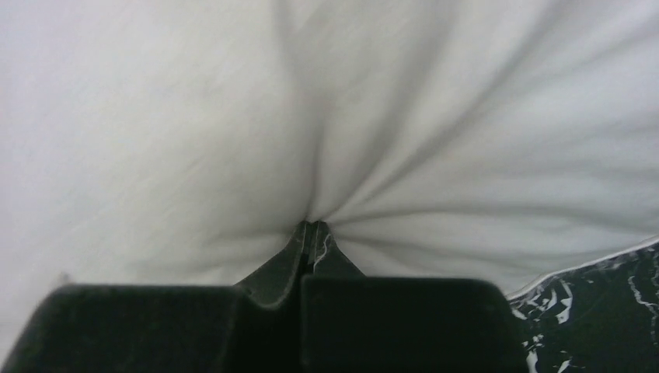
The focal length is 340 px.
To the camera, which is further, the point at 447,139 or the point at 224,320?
the point at 447,139

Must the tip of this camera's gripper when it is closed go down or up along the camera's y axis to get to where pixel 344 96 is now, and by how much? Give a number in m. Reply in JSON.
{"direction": "up", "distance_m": 0.066}

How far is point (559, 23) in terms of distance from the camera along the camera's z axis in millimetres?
161

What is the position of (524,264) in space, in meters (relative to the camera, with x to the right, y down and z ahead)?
(0.116, 0.044, 0.199)

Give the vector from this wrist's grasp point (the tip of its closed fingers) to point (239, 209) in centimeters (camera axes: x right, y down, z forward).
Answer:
(-4.3, -0.7, 4.0)

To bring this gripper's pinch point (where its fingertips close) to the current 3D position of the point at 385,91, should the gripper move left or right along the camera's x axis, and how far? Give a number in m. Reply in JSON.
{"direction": "right", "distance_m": 0.036}

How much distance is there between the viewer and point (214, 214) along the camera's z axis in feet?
0.63

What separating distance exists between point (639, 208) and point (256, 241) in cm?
21.8

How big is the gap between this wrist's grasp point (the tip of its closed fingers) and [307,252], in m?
0.04

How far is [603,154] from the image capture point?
0.18 metres

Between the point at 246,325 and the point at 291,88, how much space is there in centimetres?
15.1

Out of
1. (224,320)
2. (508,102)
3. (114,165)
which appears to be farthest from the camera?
(114,165)

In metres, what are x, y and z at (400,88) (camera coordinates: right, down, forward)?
(0.036, -0.051, 0.170)

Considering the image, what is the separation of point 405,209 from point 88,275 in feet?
0.65

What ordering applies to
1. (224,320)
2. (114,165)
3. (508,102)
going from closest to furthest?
(224,320), (508,102), (114,165)

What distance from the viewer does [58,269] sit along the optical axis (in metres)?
0.21

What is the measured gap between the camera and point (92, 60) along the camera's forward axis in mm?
185

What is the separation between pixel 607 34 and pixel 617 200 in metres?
0.09

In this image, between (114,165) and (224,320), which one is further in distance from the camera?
(114,165)

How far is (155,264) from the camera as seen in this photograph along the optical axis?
19.8 centimetres

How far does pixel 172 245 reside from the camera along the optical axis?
0.641 feet

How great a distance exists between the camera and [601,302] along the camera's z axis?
0.852 feet

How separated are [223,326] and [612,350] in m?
0.34

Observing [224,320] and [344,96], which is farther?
[344,96]

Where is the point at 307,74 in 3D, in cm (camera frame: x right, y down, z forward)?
(-1.2, -6.0, 17.4)

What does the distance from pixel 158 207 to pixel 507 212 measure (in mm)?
197

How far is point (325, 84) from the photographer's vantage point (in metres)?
0.17
